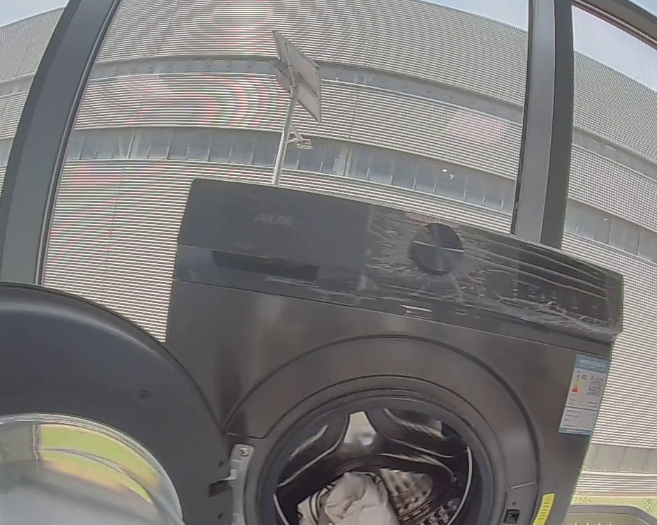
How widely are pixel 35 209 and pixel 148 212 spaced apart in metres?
0.372

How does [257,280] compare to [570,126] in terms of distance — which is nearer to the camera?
[257,280]

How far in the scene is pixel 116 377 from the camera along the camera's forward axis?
9.52 inches

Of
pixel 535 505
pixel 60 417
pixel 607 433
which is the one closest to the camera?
pixel 60 417

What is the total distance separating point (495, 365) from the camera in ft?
1.339

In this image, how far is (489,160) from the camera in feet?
3.312

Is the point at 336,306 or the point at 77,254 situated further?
the point at 77,254

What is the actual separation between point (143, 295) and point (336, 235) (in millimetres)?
807

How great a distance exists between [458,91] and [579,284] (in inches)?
32.63

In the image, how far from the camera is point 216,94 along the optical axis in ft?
3.512

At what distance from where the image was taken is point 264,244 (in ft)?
1.323

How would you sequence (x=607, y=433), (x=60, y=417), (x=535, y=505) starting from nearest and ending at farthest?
1. (x=60, y=417)
2. (x=535, y=505)
3. (x=607, y=433)

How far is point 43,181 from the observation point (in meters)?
0.987

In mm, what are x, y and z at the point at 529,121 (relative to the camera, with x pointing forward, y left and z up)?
(996, -577, 448)

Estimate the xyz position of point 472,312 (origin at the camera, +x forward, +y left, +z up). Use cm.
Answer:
(40.6, -16.9, -5.4)

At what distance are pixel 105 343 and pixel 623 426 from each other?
4.344ft

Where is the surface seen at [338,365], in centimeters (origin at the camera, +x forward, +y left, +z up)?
(40.6, -1.1, -11.7)

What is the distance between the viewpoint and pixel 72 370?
0.212m

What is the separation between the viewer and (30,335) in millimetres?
188

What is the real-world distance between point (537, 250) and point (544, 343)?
11.9cm

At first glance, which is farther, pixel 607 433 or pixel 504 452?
pixel 607 433

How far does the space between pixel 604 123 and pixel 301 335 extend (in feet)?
3.704

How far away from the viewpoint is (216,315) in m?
0.403
